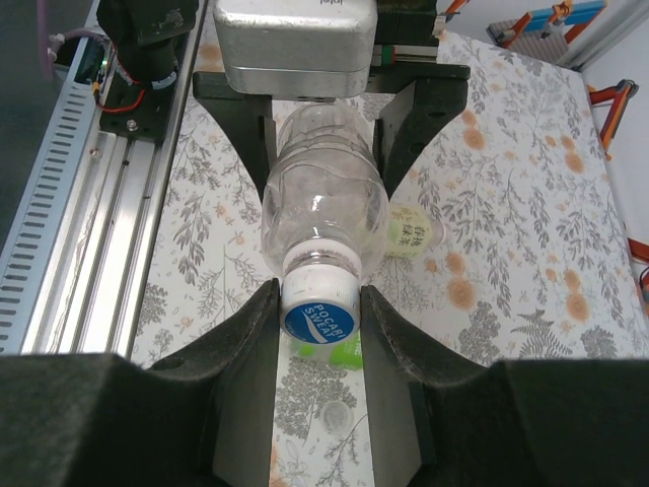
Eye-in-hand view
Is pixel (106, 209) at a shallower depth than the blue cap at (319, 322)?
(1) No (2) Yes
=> (1)
